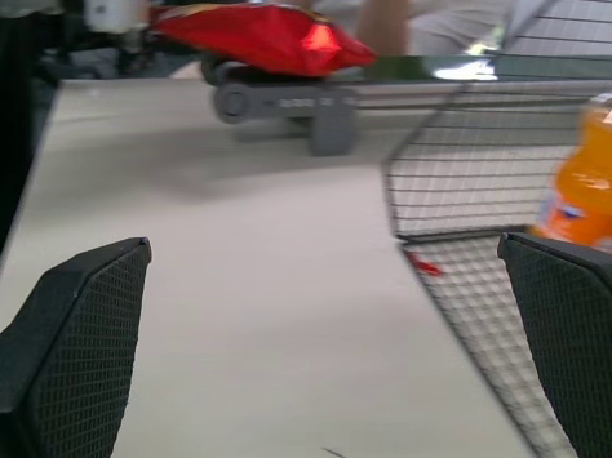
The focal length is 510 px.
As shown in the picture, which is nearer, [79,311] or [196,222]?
[79,311]

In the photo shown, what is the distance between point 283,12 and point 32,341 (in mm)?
452

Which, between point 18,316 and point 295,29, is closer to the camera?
point 18,316

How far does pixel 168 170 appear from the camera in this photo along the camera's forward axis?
1.517 ft

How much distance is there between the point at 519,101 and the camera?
57.0cm

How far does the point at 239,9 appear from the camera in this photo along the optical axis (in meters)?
0.444

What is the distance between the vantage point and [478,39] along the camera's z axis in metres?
0.943

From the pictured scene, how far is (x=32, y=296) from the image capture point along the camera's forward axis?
0.232 feet

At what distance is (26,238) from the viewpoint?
0.361 metres

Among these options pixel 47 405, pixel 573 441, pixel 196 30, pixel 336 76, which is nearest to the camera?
pixel 47 405

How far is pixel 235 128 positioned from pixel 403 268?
26.6 cm

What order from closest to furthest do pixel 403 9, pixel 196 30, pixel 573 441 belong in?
pixel 573 441, pixel 196 30, pixel 403 9

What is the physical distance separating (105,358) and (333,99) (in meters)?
0.441

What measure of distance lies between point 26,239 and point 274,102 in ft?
0.788

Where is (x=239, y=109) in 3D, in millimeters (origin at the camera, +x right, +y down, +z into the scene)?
(-61, -110, 466)

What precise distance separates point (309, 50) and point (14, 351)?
44.2 centimetres

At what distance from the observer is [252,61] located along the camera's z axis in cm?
46.3

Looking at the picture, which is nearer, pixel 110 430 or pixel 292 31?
pixel 110 430

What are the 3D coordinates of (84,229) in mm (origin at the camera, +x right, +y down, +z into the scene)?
(-167, 0, 377)

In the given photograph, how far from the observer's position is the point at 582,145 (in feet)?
1.144

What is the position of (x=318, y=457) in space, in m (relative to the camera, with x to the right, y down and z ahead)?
(0.006, 0.110, 0.246)

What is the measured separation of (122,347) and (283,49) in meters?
0.414

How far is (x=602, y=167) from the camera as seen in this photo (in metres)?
0.335
